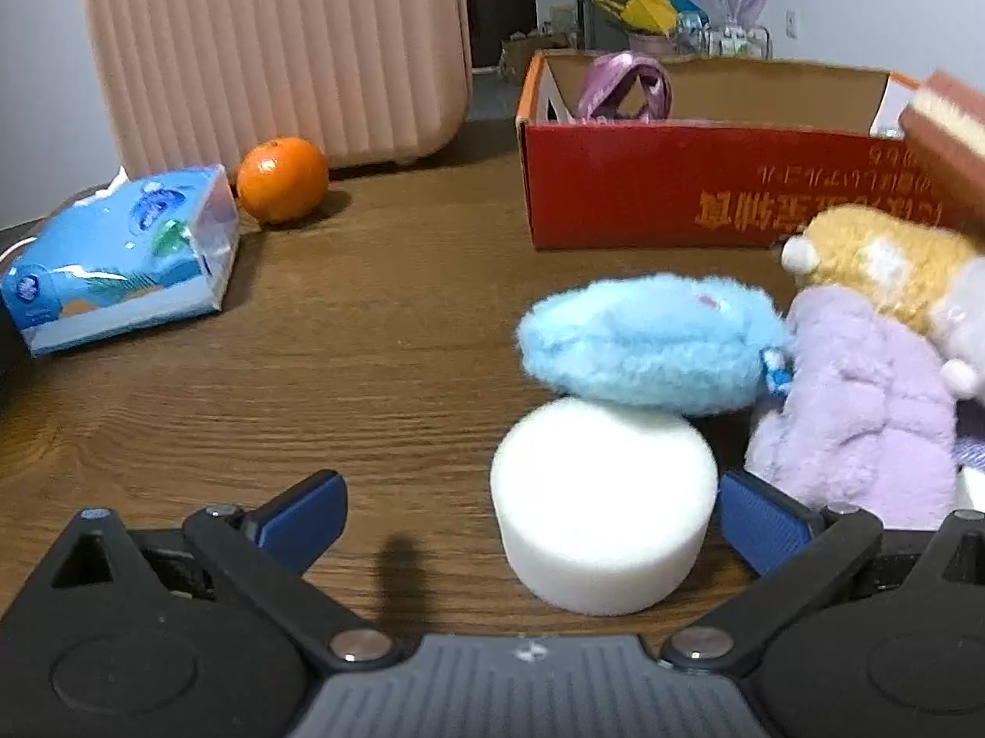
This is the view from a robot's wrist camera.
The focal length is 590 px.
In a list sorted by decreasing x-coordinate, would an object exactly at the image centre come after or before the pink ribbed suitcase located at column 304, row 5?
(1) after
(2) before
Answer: 2
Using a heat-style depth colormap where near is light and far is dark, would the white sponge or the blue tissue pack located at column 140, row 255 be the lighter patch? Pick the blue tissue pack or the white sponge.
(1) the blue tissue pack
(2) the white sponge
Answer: 2
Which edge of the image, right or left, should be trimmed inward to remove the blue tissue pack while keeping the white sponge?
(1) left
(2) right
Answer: 1
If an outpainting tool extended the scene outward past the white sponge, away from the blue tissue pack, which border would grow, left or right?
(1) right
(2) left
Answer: 1
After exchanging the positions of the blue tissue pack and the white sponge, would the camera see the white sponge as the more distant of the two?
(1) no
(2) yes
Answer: 2
